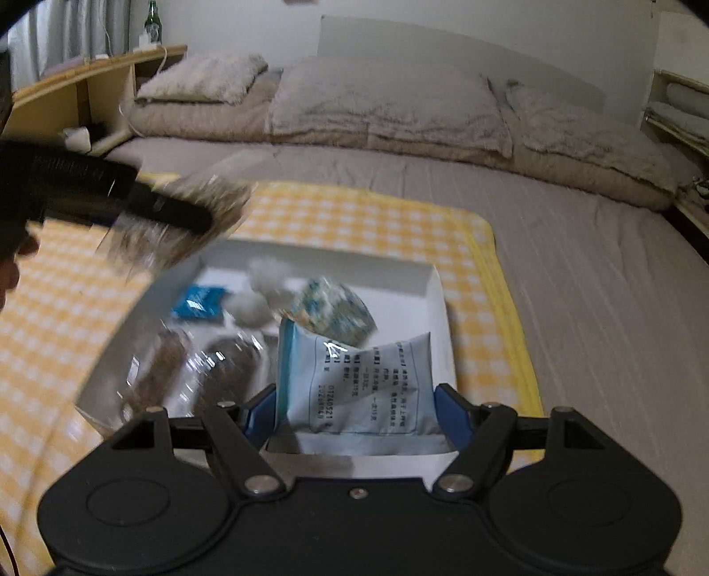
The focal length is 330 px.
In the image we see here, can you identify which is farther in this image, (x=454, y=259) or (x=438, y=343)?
(x=454, y=259)

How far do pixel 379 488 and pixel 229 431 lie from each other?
0.042 metres

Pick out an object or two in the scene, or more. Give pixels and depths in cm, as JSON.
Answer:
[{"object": "printed packet", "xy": [359, 386], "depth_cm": 12.6}]

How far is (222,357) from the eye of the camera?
30.0 centimetres

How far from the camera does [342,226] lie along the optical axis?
0.517 meters

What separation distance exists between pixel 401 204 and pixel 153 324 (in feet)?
1.515

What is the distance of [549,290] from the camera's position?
458mm

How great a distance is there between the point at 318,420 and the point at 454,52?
4.246ft

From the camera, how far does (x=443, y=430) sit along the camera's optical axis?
116mm

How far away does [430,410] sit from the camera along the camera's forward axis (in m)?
0.127

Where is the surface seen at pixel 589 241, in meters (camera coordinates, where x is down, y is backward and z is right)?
(-0.148, -0.594, 0.503)

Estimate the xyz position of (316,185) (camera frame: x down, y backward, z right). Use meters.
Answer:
(-0.241, -0.614, -0.090)

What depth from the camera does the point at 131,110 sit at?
75.1 centimetres

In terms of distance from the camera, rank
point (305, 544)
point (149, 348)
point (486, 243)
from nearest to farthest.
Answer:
point (305, 544) → point (149, 348) → point (486, 243)

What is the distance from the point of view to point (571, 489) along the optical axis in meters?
0.047

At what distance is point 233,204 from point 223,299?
9.31 inches

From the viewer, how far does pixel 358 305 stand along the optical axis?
345 millimetres

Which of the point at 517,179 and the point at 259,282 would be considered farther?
the point at 517,179
